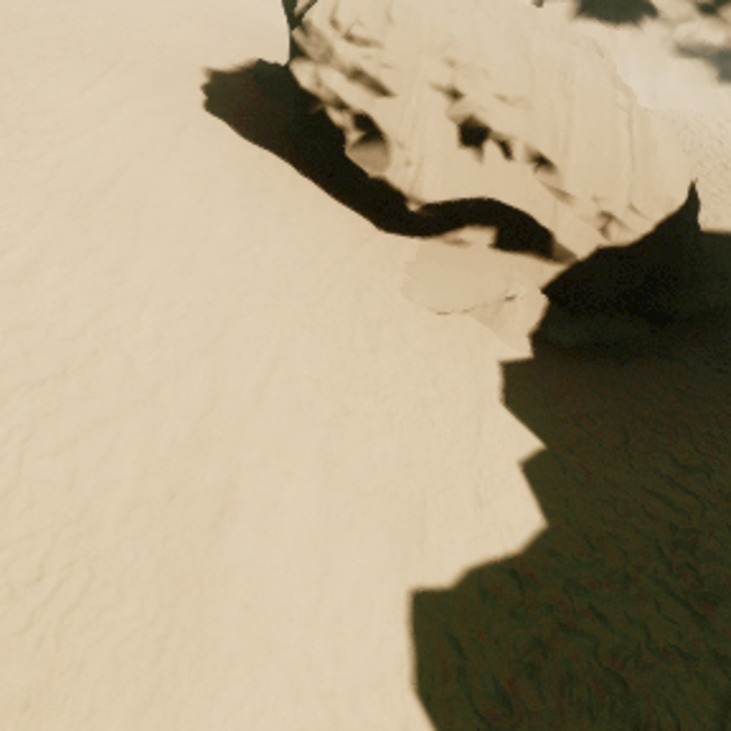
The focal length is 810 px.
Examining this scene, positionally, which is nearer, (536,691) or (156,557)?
(156,557)

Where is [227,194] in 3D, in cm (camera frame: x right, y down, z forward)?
(-269, -332, 1520)

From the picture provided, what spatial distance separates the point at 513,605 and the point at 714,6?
29540 millimetres

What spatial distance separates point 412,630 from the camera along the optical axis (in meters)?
9.61

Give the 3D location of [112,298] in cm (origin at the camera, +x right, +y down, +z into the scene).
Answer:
(-368, -98, 1130)

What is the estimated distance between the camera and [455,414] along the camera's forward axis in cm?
1285

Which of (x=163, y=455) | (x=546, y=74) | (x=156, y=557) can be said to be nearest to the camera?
(x=156, y=557)

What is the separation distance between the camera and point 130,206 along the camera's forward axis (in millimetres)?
13167

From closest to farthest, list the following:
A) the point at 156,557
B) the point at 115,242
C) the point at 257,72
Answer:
the point at 156,557, the point at 115,242, the point at 257,72

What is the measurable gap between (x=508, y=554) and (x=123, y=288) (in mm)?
6327

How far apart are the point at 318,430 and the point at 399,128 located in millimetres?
7632

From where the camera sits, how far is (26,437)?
9.00 meters

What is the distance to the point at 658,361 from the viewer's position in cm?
1696

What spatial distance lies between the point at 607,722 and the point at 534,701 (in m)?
0.78

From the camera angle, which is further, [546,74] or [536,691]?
[546,74]

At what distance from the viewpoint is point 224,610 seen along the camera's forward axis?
8641mm

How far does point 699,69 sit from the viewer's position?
31.6 m

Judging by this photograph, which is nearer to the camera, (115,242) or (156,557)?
(156,557)

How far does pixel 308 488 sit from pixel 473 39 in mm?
10364

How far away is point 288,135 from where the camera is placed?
1897 cm

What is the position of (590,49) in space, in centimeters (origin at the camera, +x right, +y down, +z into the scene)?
(540, -792, 2084)

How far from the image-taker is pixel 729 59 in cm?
3153

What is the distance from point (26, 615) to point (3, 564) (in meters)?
0.59
